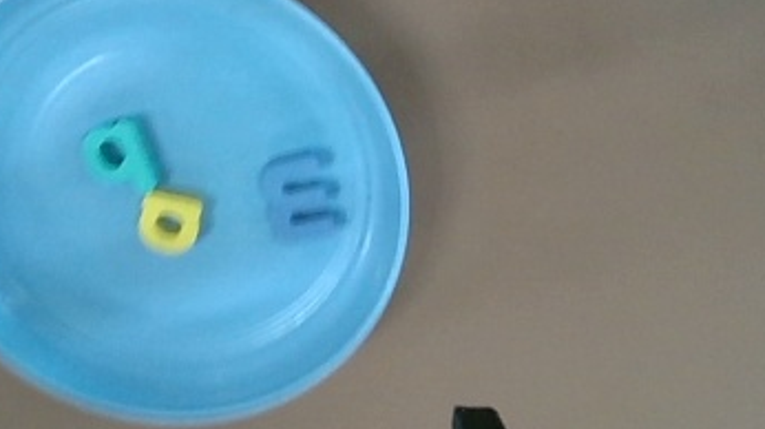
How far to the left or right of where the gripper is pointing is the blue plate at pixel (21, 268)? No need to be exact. 9 centimeters to the left.
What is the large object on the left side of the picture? It is a round blue dish, like a plate or shallow bowl.
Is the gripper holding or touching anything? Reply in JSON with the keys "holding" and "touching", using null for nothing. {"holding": null, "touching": null}
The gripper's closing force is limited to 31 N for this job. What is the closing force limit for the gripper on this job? The closing force limit is 31 N.
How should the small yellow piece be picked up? Pinch it gently by its outer sides.
